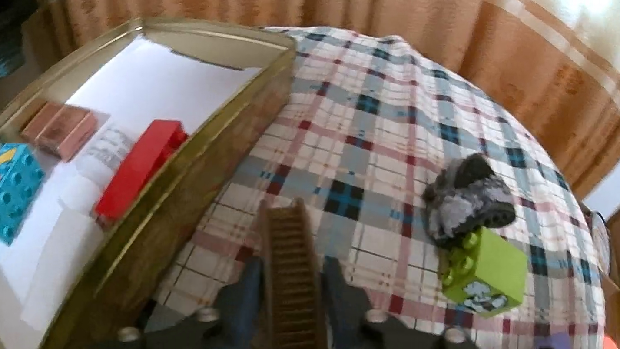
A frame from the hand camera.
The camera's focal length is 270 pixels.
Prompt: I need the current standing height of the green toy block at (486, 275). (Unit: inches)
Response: 1.2

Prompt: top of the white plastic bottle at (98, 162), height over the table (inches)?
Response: 1.8

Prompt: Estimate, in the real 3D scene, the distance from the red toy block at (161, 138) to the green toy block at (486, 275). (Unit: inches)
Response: 6.8

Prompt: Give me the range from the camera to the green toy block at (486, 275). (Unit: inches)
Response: 3.8

